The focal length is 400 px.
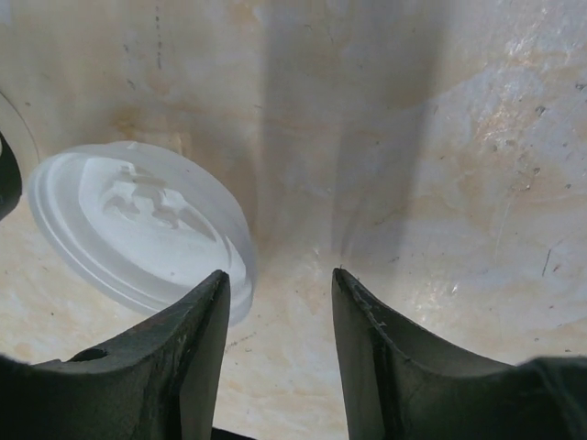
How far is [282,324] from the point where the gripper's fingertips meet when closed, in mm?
45

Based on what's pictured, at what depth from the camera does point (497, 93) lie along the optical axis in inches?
4.30

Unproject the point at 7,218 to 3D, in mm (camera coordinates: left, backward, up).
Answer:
(139, -191, 1)

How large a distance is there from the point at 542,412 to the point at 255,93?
113 mm

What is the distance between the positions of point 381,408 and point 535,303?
3.87 inches

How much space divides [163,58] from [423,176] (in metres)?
0.09

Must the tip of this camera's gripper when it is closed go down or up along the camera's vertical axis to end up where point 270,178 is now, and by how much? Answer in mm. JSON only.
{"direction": "up", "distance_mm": 36}

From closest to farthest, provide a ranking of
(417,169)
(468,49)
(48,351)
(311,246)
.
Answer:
(468,49) → (417,169) → (311,246) → (48,351)

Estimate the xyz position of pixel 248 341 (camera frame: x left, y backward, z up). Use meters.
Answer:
(0.023, -0.198, -0.061)

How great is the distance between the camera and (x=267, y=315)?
184 mm

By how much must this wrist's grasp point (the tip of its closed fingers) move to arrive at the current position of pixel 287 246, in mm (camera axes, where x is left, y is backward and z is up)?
(-2, -9, 11)

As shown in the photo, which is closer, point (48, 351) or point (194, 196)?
point (194, 196)

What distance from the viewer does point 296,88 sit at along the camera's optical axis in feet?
0.40

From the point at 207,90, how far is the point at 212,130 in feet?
0.05

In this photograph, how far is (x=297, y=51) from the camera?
0.380 ft

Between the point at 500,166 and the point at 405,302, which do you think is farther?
the point at 405,302

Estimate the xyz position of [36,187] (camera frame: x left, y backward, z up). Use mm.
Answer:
(95, -145, 12)

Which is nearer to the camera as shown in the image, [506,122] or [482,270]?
[506,122]

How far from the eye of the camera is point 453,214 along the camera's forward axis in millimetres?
133

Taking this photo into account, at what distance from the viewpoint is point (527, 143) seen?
0.376 ft

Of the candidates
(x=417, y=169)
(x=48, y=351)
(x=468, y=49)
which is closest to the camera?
(x=468, y=49)

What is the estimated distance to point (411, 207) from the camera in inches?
5.32

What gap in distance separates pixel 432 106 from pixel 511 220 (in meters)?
0.05

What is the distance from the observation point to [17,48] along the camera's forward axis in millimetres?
137

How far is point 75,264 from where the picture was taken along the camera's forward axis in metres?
0.17

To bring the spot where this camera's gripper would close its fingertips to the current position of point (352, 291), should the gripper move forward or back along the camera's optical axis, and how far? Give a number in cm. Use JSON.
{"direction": "back", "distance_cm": 3.2}
